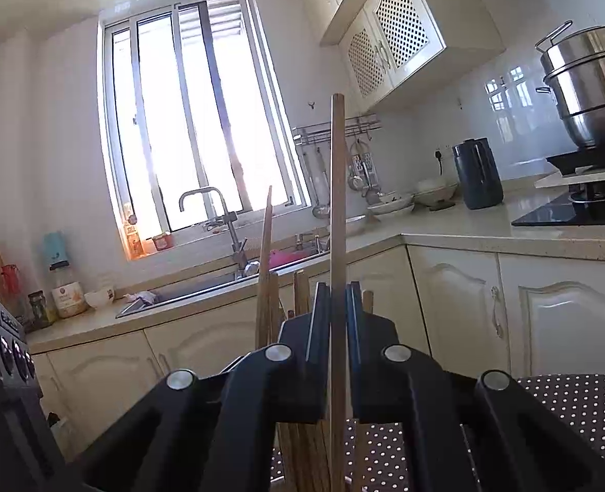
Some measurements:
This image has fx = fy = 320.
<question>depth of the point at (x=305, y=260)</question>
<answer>97 centimeters</answer>
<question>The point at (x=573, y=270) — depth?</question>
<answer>38 centimeters</answer>
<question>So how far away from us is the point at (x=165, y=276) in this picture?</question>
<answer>131 centimeters</answer>
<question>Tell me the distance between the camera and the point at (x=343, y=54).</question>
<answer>140 centimeters</answer>
